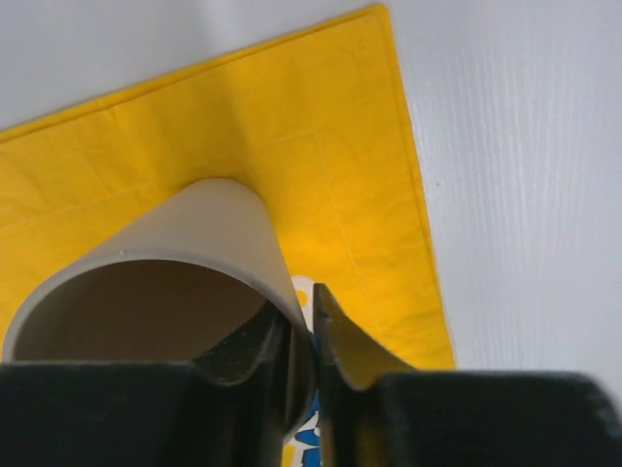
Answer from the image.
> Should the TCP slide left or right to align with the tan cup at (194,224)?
Left.
